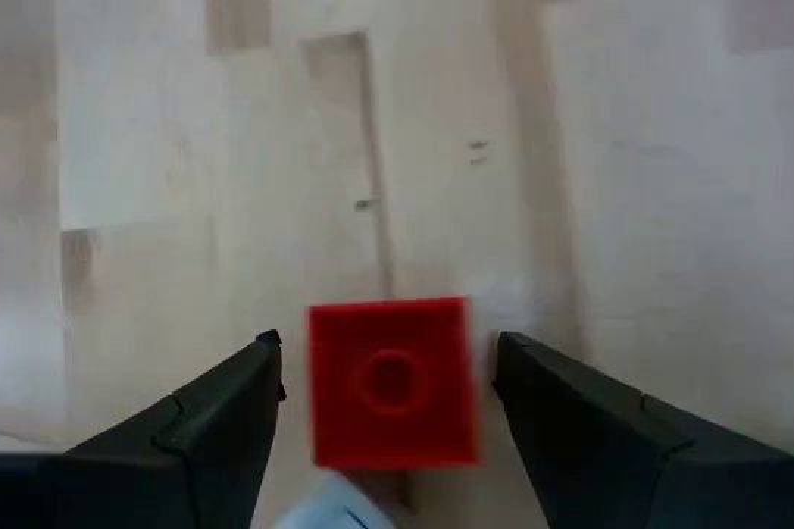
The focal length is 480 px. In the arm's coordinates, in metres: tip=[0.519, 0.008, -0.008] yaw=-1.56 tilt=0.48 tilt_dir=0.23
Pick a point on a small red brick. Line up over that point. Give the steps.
Small red brick: pixel (393, 384)
Spot straight below the gripper: (394, 351)
Offset right in the picture ≈ 0.001 m
Offset up in the picture ≈ -0.005 m
Picture right, in the arm's axes = (cos(yaw), sin(yaw)) = (cos(-1.56), sin(-1.56)) = (0.011, -1.000)
Picture up, in the arm's axes = (-sin(yaw), cos(yaw)) = (1.000, 0.011)
Move = offset right × picture right + offset up × picture up = 0.001 × (0.011, -1.000) + (-0.005) × (1.000, 0.011) = (-0.005, -0.001) m
Target = tip + move = (0.519, 0.008) + (-0.005, -0.001) = (0.514, 0.007) m
Distance to move = √((-0.005)² + (-0.001)²) = 0.005 m
Lined up before moving (within 0.02 m)? 0.005 < 0.02, so yes
